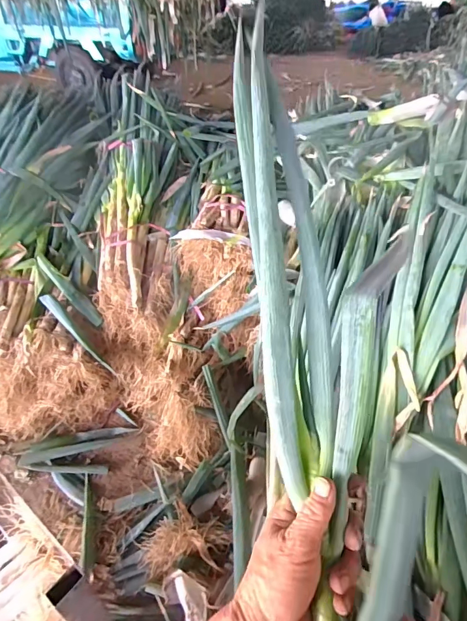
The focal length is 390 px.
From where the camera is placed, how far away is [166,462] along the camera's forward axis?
954mm

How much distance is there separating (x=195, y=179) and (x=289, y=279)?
47.3cm

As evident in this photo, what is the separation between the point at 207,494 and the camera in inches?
35.33

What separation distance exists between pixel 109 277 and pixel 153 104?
61.5 cm

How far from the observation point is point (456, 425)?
732 millimetres

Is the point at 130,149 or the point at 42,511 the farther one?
the point at 130,149

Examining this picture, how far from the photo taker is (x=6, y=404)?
3.248ft

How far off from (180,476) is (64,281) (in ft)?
1.953

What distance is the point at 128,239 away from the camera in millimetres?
1088

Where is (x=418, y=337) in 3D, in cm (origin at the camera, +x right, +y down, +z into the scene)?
(36.7, 5.5, 77.8)

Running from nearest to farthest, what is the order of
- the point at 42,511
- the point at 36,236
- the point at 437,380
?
the point at 437,380 < the point at 42,511 < the point at 36,236

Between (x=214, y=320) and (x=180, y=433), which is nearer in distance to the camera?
(x=180, y=433)

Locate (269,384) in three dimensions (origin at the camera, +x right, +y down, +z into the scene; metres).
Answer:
(0.029, 0.060, 0.321)

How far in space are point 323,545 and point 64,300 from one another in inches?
37.40

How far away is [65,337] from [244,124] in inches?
31.89

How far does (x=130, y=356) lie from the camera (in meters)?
1.069

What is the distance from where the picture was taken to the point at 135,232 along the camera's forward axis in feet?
3.571

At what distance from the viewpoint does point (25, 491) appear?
88.0 cm

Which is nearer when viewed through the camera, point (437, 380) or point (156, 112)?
point (437, 380)

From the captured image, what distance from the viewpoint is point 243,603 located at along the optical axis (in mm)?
271

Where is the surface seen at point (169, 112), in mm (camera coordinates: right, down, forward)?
(-208, -642, 1268)

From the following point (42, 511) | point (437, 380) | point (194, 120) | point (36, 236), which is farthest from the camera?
point (194, 120)

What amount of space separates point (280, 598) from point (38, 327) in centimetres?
91.3
